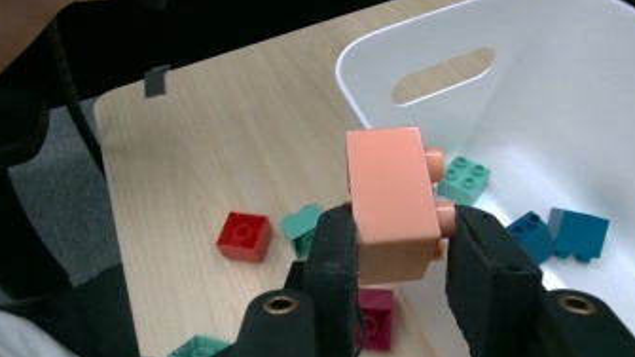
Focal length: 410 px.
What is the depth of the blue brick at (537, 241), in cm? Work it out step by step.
Physical size ≈ 3.3 cm
Endpoints: (520, 219), (548, 255)
Size in pixels = √((548 - 520)² + (255 - 219)²) = 46 px
Distance = focal length × physical size / size in pixels = 410 × 3.3 / 46 = 29.4 cm
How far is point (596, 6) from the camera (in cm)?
25.4
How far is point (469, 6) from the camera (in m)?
0.250
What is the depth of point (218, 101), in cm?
42.8
